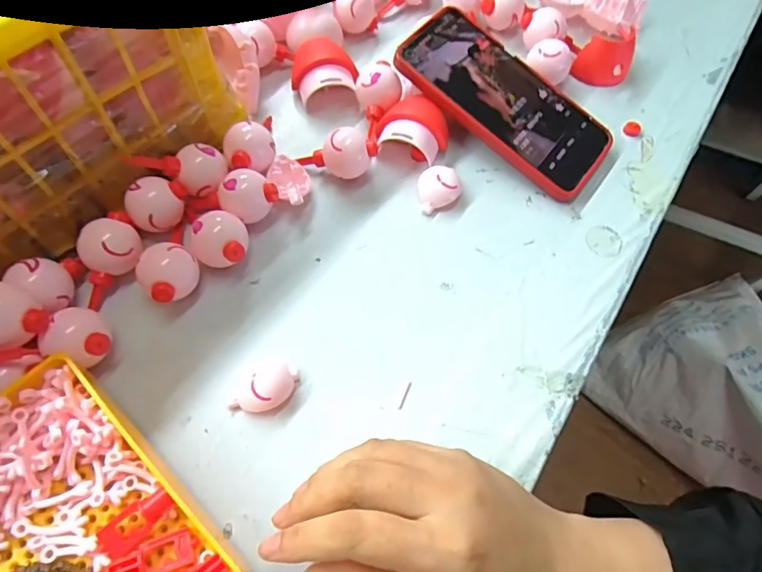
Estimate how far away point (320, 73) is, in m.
0.373
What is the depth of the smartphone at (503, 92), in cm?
36.8
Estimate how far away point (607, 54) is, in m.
0.390
